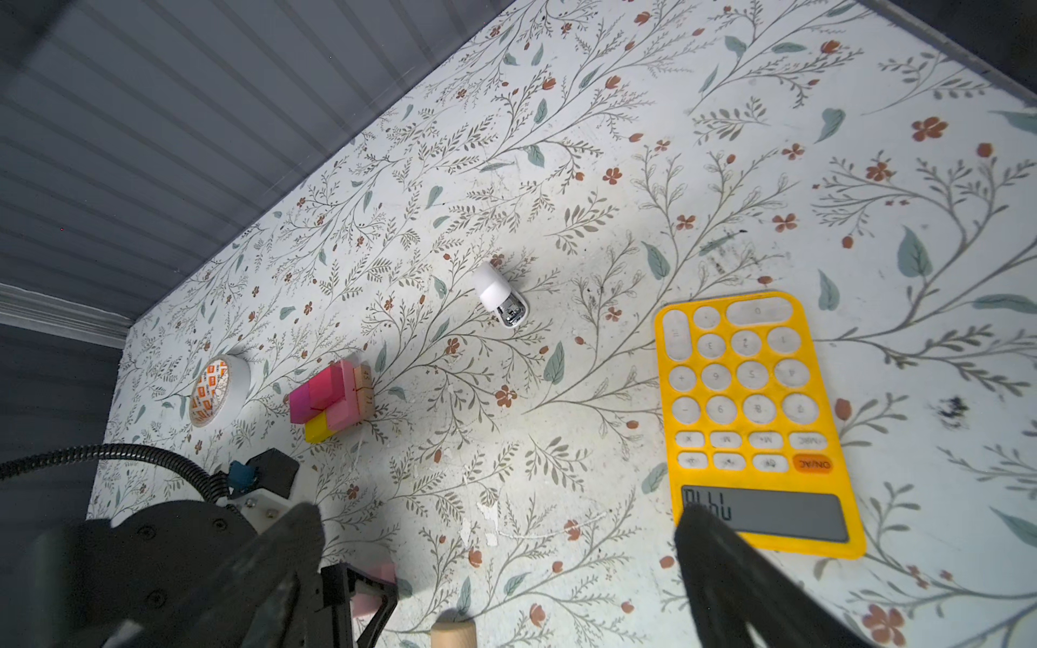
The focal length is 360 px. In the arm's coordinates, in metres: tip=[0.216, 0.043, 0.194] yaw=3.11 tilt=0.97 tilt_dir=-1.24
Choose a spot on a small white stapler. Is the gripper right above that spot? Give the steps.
Small white stapler: pixel (500, 297)
Spot straight below the gripper: (623, 499)
Offset right in the image ≈ -0.068 m
Offset up in the image ≈ 0.140 m
Image right, in the arm's axes = (cos(yaw), sin(yaw)) = (cos(3.11), sin(3.11)) = (-1.000, 0.032)
Image up, in the arm's axes = (-sin(yaw), cos(yaw)) = (-0.032, -1.000)
Move = offset right × image right + offset up × image up = -0.068 × (-1.000, 0.032) + 0.140 × (-0.032, -1.000) = (0.064, -0.142) m
Goal = tip + move = (0.216, 0.043) + (0.064, -0.142) = (0.280, -0.099) m
Distance to move = √(0.064² + (-0.142)²) = 0.156 m
Lined up (within 0.02 m)? 0.156 ≥ 0.02, so no
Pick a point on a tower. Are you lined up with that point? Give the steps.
Tower: pixel (331, 400)
Spot straight below the gripper: (623, 499)
Offset right in the image ≈ -0.256 m
Offset up in the image ≈ 0.082 m
Image right, in the arm's axes = (cos(yaw), sin(yaw)) = (cos(3.11), sin(3.11)) = (-1.000, 0.032)
Image up, in the arm's axes = (-sin(yaw), cos(yaw)) = (-0.032, -1.000)
Move = offset right × image right + offset up × image up = -0.256 × (-1.000, 0.032) + 0.082 × (-0.032, -1.000) = (0.253, -0.090) m
Goal = tip + move = (0.216, 0.043) + (0.253, -0.090) = (0.469, -0.047) m
Distance to move = √(0.253² + (-0.090)²) = 0.269 m
Lined up (within 0.02 m)? 0.269 ≥ 0.02, so no
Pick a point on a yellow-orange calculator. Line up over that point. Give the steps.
Yellow-orange calculator: pixel (752, 420)
Spot straight below the gripper: (623, 499)
Offset right in the image ≈ 0.084 m
Offset up in the image ≈ 0.040 m
Image right, in the arm's axes = (cos(yaw), sin(yaw)) = (cos(3.11), sin(3.11)) = (-1.000, 0.032)
Image up, in the arm's axes = (-sin(yaw), cos(yaw)) = (-0.032, -1.000)
Move = offset right × image right + offset up × image up = 0.084 × (-1.000, 0.032) + 0.040 × (-0.032, -1.000) = (-0.085, -0.037) m
Goal = tip + move = (0.216, 0.043) + (-0.085, -0.037) = (0.131, 0.006) m
Distance to move = √((-0.085)² + (-0.037)²) = 0.093 m
Lined up already (within 0.02 m)? 0.093 ≥ 0.02, so no
